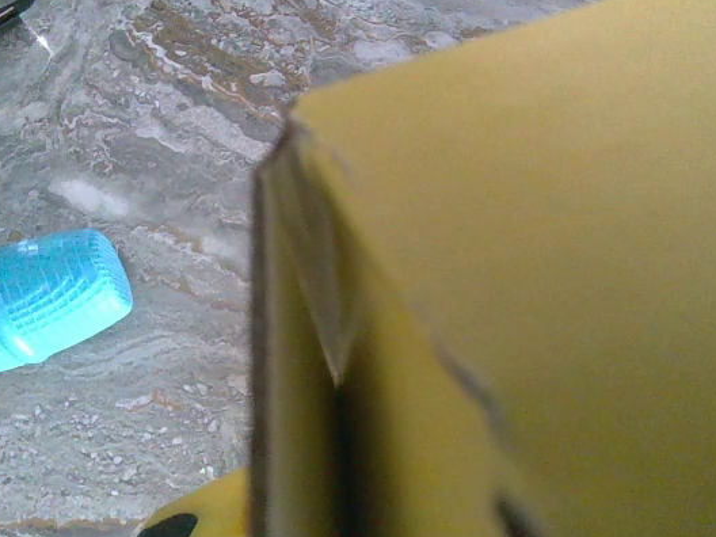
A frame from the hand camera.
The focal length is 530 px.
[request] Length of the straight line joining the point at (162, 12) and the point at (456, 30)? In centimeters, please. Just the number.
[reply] 14.8
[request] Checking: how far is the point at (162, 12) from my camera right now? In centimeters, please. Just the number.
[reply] 24.4
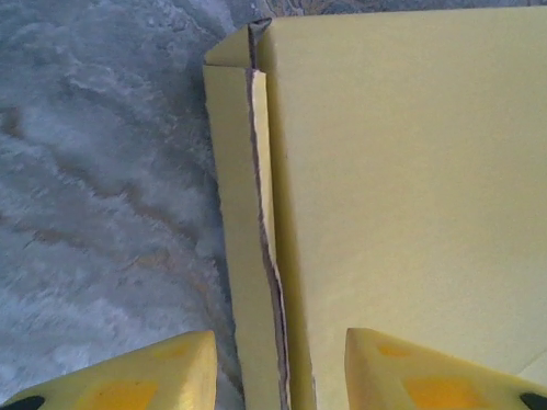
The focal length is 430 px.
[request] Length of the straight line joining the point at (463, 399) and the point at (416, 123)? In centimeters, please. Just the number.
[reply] 7.4
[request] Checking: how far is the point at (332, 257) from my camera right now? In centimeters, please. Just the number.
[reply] 10.9
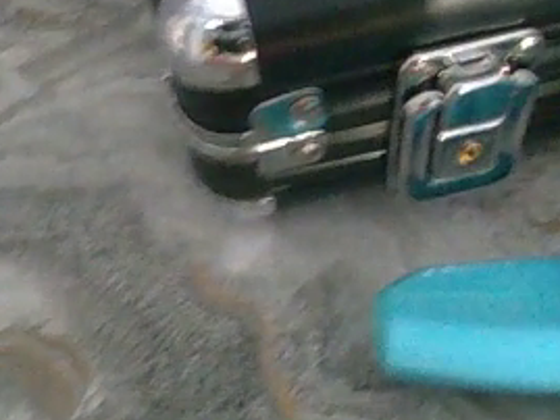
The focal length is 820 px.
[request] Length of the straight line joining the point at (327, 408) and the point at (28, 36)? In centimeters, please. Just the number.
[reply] 13.4
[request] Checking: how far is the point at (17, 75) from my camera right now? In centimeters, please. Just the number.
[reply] 21.7
